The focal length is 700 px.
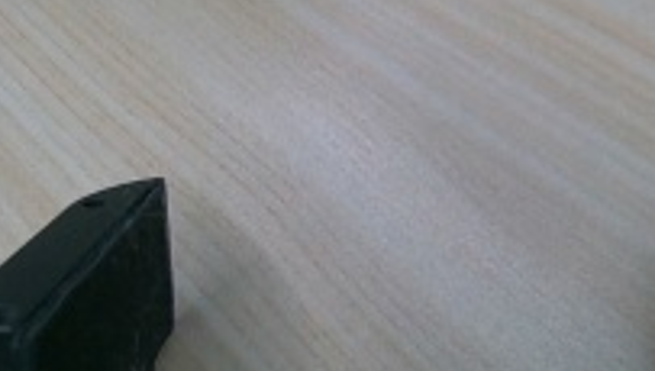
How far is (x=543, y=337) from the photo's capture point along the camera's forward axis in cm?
10.1

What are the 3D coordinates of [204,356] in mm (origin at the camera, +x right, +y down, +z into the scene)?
(-17, 25, 103)

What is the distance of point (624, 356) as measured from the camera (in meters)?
0.10

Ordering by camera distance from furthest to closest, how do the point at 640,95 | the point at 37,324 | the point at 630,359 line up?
the point at 640,95 > the point at 630,359 > the point at 37,324

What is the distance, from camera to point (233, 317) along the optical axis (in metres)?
0.11

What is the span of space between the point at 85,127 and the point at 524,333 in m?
0.08

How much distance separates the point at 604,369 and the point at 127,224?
0.07 metres

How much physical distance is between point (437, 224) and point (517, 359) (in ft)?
0.08

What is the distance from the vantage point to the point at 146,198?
0.08m

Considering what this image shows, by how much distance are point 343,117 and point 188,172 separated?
28 mm

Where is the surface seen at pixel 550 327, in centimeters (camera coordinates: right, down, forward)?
(3.3, 2.1, 10.2)

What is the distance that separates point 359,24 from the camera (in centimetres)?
13.0

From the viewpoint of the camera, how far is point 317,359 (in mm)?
102

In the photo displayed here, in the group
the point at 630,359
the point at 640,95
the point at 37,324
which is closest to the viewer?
the point at 37,324

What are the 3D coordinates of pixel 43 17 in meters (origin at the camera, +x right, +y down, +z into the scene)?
(-0.053, -0.032, 0.135)

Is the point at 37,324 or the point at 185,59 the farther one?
the point at 185,59

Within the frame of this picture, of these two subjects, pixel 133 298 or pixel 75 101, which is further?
pixel 75 101

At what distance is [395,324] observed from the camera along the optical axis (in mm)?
104

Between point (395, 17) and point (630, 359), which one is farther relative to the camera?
point (395, 17)

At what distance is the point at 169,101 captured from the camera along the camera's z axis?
0.407 ft

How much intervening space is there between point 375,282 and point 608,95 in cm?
5.4

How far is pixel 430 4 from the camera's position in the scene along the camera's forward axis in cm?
13.1
